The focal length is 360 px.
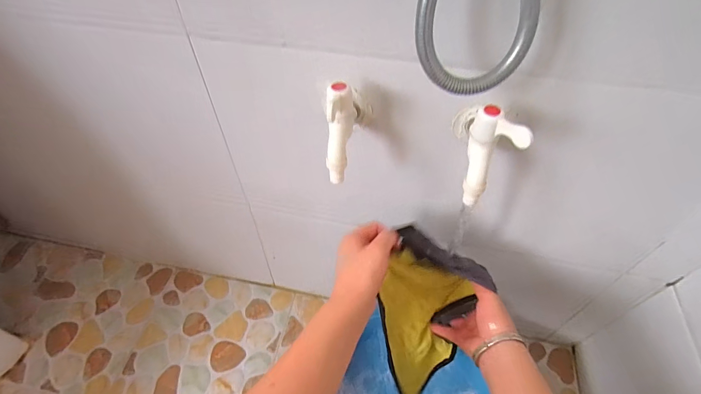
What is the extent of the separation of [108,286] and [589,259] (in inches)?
39.28

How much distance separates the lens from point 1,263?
88.4 centimetres

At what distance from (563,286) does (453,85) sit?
0.496m

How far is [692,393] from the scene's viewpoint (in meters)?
0.465

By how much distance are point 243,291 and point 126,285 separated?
0.920 ft

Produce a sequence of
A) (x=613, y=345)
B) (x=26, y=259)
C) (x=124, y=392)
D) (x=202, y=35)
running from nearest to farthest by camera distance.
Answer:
(x=202, y=35), (x=613, y=345), (x=124, y=392), (x=26, y=259)

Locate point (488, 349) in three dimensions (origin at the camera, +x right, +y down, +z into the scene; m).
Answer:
(0.159, 0.176, 0.412)

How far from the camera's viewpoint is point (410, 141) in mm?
436

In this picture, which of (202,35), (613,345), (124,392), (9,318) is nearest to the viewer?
(202,35)

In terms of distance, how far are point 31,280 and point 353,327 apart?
0.908 metres

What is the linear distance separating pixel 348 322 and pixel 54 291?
852 mm

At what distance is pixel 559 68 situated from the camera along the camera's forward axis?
12.94 inches

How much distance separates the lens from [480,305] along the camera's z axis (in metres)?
0.448

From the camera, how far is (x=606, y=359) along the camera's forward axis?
0.635m

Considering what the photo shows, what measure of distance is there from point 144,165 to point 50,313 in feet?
1.281

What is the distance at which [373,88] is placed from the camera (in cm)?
38.9

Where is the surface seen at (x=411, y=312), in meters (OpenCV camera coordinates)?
(0.086, 0.165, 0.509)

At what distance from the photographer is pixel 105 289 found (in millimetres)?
847

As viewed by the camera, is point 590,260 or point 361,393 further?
point 361,393

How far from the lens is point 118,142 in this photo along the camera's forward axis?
2.854 ft

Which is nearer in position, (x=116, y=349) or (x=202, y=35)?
(x=202, y=35)

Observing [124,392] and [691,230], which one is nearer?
[691,230]

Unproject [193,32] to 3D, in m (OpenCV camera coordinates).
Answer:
(-0.169, -0.177, 0.385)
